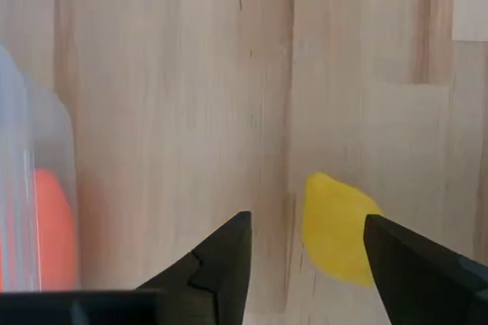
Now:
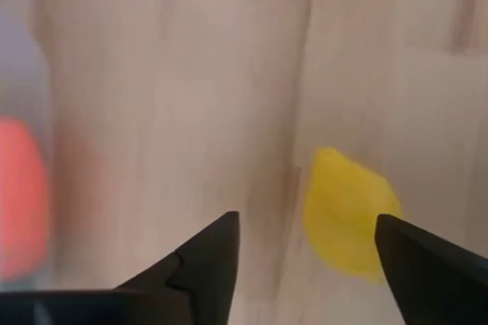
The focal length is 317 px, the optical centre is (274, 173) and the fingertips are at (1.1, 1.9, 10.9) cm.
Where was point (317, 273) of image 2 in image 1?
[319, 286]
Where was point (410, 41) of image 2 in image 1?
[377, 77]
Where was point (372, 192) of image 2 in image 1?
[358, 209]
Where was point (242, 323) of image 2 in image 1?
out of view
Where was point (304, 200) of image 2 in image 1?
[301, 222]
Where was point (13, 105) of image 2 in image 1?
[44, 156]
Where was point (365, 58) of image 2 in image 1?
[341, 95]
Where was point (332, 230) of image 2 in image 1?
[328, 246]
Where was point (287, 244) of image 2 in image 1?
[290, 262]
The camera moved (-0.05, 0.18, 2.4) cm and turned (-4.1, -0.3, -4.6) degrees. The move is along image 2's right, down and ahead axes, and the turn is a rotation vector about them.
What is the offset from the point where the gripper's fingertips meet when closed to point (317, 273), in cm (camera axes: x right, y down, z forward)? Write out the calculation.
In image 1: (319, 286)
Lens distortion: small
With the camera's turn undone = (319, 286) rotated by (4.1, 0.3, 4.6) degrees = (312, 264)
Disparity in y = 264 - 273 = -9 px, too small to triangulate
Depth by eye ≈ 16.8 cm
Right of the camera = (x - centre x) · depth / focal length = (317 - 274) · 16.8 / 317 = 2.3 cm
Down from the camera = (y - centre y) · depth / focal length = (273 - 173) · 16.8 / 317 = 5.3 cm
Offset = (right, down, depth) - fingertips = (2.3, 5.3, 16.8) - (1.1, 1.9, 10.9) = (1.2, 3.4, 5.9) cm
Between the fingers? no
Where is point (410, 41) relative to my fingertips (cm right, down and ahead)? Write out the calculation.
In image 1: (377, 77)
Lens distortion: small
With the camera's turn undone = (377, 77) rotated by (4.1, 0.3, 4.6) degrees = (390, 60)
Disparity in x = 390 - 410 = -20 px
Pixels from centre = 390 - 274 = 116 px
Depth = (focal length · move right - pixels from centre · move ahead) / disparity = (317 · (-0.05) - 116 · 2.4) / (-20) = (-15.85 - 278.4) / (-20) = -294.25 / (-20) = 14.7 cm
Right of the camera = (x - centre x) · depth / focal length = (410 - 274) · 14.7 / 317 = 6.3 cm
Down from the camera = (y - centre y) · depth / focal length = (41 - 173) · 14.7 / 317 = -6.1 cm
Offset = (right, down, depth) - fingertips = (6.3, -6.1, 14.7) - (1.1, 1.9, 10.9) = (5.2, -8.0, 3.8) cm
Between the fingers? no
